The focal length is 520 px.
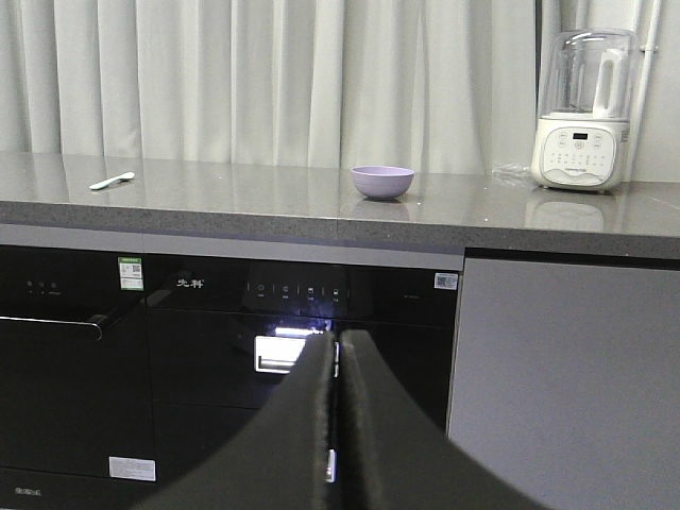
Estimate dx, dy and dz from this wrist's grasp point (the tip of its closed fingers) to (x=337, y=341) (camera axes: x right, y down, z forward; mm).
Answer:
(-1, -8, -7)

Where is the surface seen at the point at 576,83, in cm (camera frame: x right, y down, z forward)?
(58.0, -38.2, 131.8)

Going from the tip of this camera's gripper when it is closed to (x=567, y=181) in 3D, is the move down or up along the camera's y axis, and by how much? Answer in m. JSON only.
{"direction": "up", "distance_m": 0.163}

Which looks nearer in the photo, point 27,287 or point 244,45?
point 27,287

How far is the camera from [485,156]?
1513 millimetres

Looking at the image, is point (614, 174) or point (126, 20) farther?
point (126, 20)

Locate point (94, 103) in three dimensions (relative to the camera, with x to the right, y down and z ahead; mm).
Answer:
(-725, -399, 1579)

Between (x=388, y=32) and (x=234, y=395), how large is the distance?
1.015 meters

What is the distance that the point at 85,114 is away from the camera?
1589mm

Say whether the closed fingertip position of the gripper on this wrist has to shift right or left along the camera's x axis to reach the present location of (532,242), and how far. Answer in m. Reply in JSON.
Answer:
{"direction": "right", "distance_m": 0.325}

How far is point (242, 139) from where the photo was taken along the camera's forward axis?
5.088 ft

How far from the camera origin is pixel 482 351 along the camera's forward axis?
38.70 inches

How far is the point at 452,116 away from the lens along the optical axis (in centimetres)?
148.5

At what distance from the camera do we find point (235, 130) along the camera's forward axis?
154.1 centimetres

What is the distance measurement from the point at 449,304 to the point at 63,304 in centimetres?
73.9

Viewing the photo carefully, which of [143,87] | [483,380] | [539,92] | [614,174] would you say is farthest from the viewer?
[143,87]

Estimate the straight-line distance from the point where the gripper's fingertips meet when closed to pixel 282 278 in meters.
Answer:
0.871

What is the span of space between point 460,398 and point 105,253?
28.45 inches

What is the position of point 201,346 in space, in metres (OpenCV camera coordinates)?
(-0.270, 0.211, 1.037)

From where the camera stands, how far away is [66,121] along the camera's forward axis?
160.3 centimetres

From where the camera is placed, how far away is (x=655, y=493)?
103.1 cm

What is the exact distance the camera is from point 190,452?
43.65 inches

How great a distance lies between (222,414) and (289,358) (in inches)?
7.56

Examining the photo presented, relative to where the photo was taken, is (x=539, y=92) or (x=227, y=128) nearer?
(x=539, y=92)

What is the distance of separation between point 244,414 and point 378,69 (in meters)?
0.965

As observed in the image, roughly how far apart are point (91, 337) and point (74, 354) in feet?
0.290

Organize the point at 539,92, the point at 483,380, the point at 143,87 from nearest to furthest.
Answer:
the point at 483,380 < the point at 539,92 < the point at 143,87
